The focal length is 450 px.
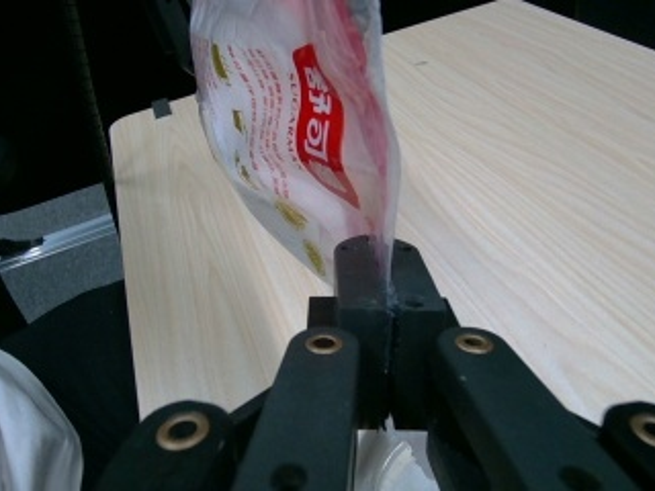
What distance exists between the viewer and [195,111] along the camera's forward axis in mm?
539

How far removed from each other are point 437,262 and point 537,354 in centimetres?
9.3

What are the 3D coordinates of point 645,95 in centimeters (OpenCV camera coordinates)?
(31.5, -14.9, 43.3)

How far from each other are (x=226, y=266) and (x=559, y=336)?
0.788 ft

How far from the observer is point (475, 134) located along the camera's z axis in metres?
0.427

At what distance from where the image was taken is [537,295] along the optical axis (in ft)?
0.962

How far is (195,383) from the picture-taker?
0.935ft

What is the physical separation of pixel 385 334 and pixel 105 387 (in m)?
0.379

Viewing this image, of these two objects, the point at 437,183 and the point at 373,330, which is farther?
the point at 437,183

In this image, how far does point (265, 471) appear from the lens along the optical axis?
0.049 meters

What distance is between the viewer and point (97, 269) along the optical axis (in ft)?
4.079

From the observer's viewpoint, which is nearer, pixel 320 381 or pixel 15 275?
pixel 320 381

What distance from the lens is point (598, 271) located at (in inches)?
11.79

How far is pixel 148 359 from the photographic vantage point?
0.995 ft

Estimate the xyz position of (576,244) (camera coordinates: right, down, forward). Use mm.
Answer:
(180, -1, 318)

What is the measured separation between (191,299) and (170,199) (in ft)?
0.435

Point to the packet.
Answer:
(299, 131)

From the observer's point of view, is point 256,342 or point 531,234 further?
point 531,234
